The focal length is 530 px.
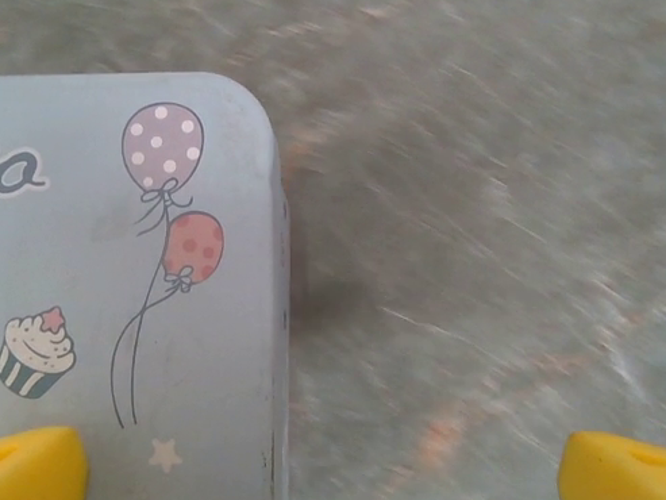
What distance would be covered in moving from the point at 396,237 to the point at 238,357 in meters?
0.09

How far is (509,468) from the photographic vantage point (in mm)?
163

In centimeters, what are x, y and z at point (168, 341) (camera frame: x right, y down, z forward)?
(-2.8, 1.6, 9.0)

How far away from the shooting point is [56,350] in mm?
89

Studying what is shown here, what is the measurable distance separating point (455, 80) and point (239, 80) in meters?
0.07

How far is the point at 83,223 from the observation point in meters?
0.09

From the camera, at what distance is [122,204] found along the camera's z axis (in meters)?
0.09

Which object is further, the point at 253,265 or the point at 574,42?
the point at 574,42

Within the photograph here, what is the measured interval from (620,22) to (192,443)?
18.5 centimetres

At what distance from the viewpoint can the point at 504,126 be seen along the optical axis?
17.5 cm

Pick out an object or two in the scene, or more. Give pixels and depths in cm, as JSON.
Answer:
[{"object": "pastel-blue rectangular cartoon tin", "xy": [65, 299], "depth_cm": 9.0}]

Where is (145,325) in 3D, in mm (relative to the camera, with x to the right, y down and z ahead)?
(-32, 13, 90)

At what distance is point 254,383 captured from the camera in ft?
0.29

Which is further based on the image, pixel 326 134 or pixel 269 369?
pixel 326 134

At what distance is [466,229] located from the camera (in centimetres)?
17.1

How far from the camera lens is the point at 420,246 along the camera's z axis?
0.560ft

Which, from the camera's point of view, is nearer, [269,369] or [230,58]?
[269,369]

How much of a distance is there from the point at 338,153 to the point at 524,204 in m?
0.06
